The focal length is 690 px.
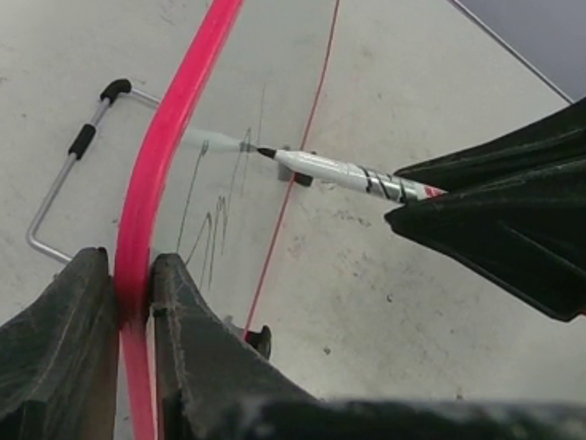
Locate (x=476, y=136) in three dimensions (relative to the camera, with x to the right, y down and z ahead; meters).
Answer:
(0.171, -0.081, 0.704)

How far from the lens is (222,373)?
0.083 metres

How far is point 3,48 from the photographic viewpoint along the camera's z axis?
46.3 cm

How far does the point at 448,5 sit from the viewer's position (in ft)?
2.655

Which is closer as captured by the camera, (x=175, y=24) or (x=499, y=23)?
(x=175, y=24)

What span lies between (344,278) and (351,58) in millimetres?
240

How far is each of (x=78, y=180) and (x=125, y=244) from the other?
0.338m

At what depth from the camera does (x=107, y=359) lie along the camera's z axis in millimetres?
110

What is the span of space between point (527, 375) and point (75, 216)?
0.367 meters

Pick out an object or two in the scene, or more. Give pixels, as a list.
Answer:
- wire leg (70, 160)

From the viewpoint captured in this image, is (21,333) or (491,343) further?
(491,343)

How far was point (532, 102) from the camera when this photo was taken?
2.580 ft

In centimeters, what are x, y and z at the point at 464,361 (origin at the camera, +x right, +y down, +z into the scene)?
(12.2, 10.4, 54.9)

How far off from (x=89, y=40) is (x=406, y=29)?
36.2 cm

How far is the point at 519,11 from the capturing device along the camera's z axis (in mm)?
869

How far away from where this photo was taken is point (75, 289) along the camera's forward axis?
0.110m

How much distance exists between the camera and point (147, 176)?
125 mm

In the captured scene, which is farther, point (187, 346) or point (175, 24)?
point (175, 24)
